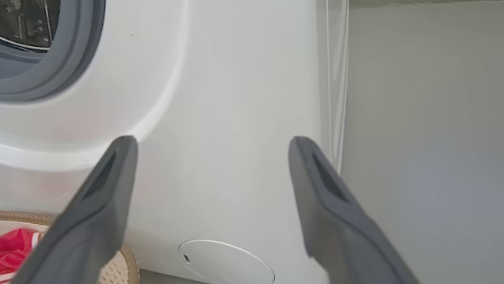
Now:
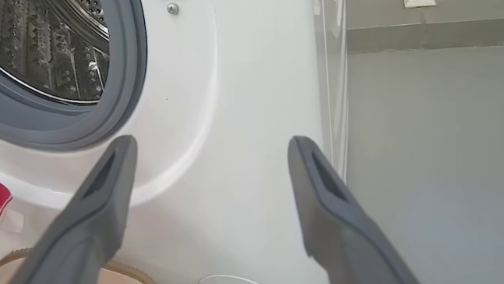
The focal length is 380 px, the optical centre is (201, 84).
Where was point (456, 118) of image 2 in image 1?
[463, 76]
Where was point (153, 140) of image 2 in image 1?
[119, 90]
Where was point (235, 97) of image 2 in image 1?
[211, 27]
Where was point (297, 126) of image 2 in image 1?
[289, 63]
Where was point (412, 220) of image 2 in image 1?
[413, 182]
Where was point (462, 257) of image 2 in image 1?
[466, 221]
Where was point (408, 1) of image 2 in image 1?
out of view
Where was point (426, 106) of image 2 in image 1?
[431, 63]
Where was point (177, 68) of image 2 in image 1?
out of view
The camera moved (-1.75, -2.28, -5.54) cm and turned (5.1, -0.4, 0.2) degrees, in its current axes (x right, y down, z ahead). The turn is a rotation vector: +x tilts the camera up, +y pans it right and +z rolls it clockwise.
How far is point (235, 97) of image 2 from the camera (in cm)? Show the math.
Same point in image 1: (211, 27)
Lens distortion: small
With the camera's turn undone = (211, 27) rotated by (-5.1, 0.4, -0.2) degrees = (213, 61)
Shift in y = 61 − 97 = -36 px
Pixels from centre = 61 − 84 = -23 px
Depth = (focal length × move down − pixels from centre × move ahead) ÷ shift = (380 × (-2.28) − (-23) × (-5.54)) ÷ (-36) = (-866.4 − 127.42) ÷ (-36) = -993.82 ÷ (-36) = 27.6 cm
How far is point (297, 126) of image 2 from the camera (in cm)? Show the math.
Same point in image 1: (289, 63)
Lens distortion: small
With the camera's turn undone = (289, 63) rotated by (-5.1, 0.4, -0.2) degrees = (292, 97)
Shift in y = 97 − 126 = -29 px
Pixels from centre = 97 − 84 = 13 px
Depth = (focal length × move down − pixels from centre × move ahead) ÷ shift = (380 × (-2.28) − 13 × (-5.54)) ÷ (-29) = (-866.4 − (-72.02)) ÷ (-29) = -794.38 ÷ (-29) = 27.4 cm
